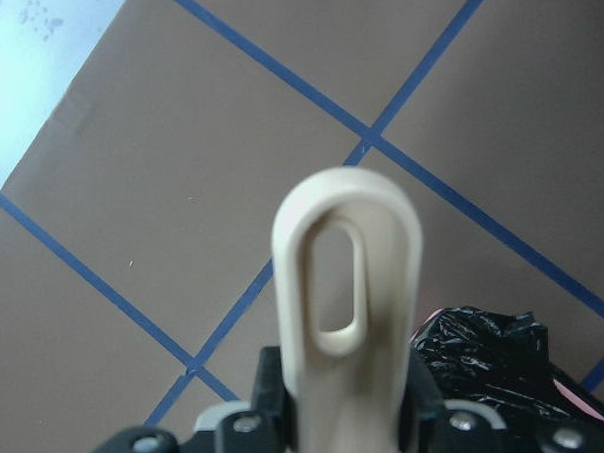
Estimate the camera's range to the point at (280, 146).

It's 0.442 m away.

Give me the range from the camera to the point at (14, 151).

It's roughly 0.514 m from the lens.

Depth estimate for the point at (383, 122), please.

0.426 m, roughly.

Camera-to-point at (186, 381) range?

Looks like 0.454 m.

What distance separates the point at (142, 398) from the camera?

Looks like 0.461 m.

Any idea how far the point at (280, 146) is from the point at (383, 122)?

They're about 0.084 m apart.

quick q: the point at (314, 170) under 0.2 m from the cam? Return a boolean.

false

